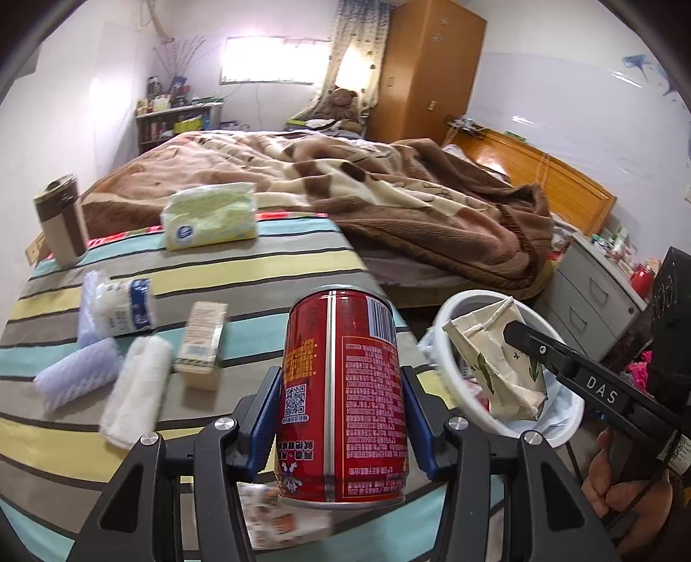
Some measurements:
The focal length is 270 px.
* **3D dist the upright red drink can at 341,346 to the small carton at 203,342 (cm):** 14.3
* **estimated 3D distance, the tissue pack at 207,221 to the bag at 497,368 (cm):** 36.1
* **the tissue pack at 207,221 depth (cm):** 31.1
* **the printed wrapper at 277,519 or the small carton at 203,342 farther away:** small carton
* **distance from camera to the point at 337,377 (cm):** 8.5
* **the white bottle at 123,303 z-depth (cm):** 17.6
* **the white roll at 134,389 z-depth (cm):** 14.7
